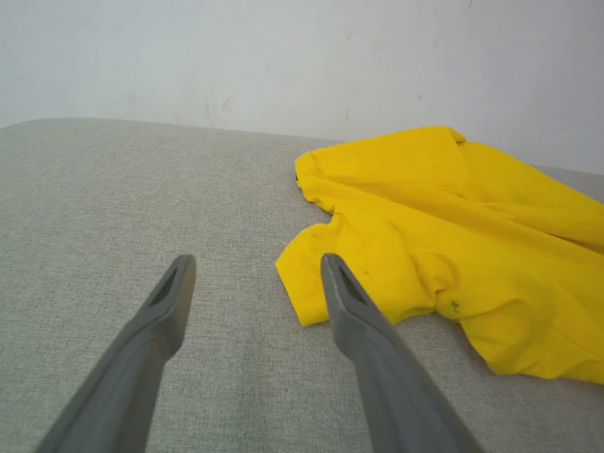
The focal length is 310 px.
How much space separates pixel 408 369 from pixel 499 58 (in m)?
0.662

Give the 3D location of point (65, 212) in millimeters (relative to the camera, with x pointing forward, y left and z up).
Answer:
(231, 192, 11)

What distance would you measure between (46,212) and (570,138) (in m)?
0.867

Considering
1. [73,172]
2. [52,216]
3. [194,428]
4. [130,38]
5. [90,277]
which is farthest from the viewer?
[130,38]

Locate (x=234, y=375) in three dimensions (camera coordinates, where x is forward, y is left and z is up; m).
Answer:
(0.164, 0.036, -0.080)

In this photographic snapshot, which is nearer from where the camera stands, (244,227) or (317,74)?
(244,227)

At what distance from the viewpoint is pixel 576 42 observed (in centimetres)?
54.1

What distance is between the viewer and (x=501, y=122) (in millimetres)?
619

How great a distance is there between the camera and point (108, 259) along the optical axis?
7.93 inches

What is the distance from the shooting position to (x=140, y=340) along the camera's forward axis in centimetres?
6.6

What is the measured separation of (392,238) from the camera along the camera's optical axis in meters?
0.216

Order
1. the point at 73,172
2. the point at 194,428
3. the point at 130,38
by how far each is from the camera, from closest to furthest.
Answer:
1. the point at 194,428
2. the point at 73,172
3. the point at 130,38

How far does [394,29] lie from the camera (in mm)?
511

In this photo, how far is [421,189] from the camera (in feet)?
0.951

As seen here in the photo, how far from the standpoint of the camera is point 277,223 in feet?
0.833

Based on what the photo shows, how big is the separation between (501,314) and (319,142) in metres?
0.287

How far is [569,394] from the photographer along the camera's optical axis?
19.2cm

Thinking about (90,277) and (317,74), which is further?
(317,74)

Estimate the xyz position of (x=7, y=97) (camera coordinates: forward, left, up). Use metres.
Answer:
(0.498, 0.544, 0.240)

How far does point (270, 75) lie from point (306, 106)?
0.280ft

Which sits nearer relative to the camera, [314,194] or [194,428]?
[194,428]

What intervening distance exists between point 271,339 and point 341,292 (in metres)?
0.111

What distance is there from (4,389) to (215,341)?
109 millimetres
